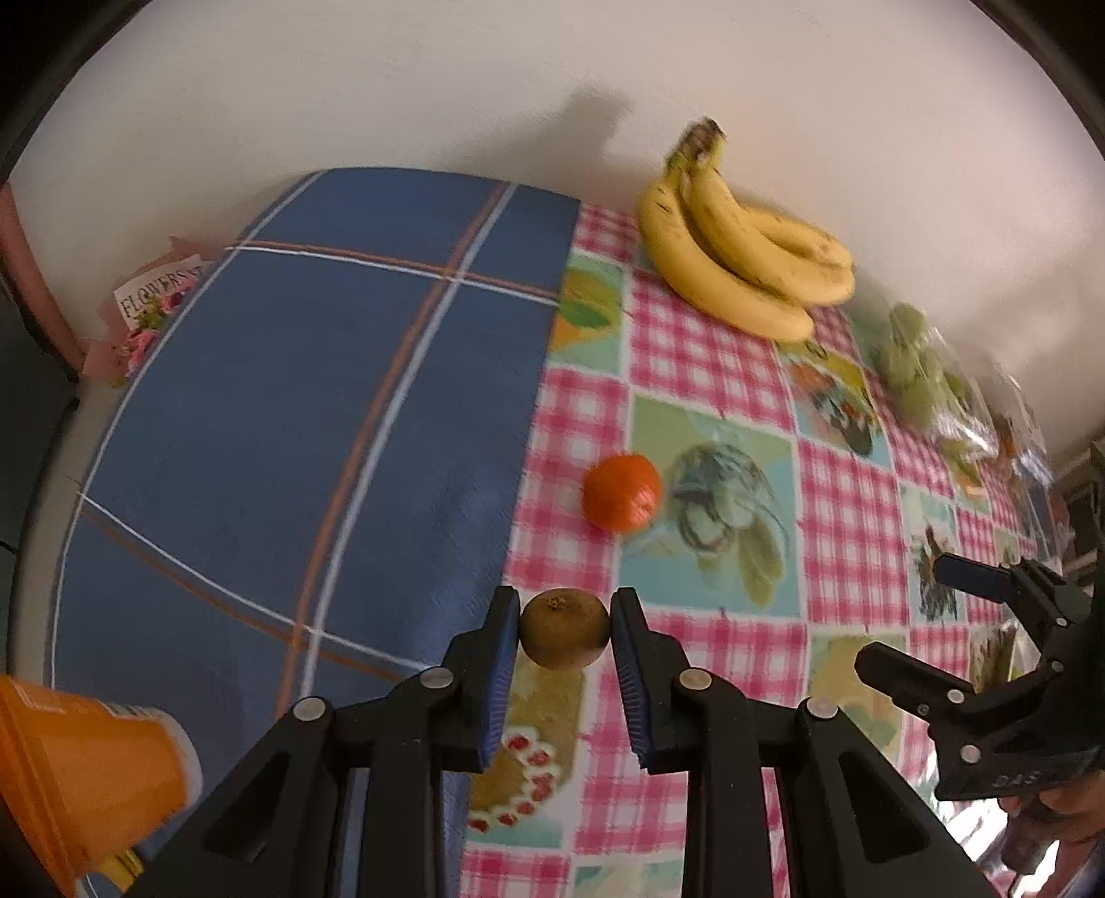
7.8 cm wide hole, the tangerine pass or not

yes

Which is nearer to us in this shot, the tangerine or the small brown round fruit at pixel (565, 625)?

the small brown round fruit

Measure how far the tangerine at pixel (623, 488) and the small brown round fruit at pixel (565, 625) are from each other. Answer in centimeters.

about 7.9 cm

